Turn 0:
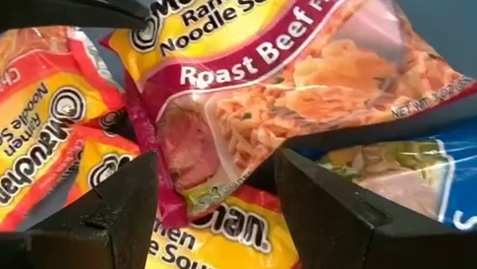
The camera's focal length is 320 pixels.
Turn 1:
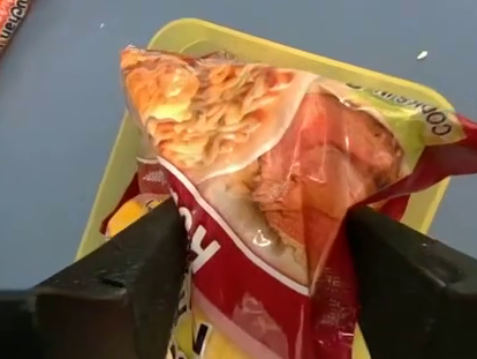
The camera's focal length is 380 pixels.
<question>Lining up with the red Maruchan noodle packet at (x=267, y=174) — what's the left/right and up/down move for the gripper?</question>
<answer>Left: 0.003 m, up: 0.022 m.</answer>
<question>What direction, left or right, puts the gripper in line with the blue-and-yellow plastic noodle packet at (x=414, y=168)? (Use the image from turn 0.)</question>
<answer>Right.</answer>
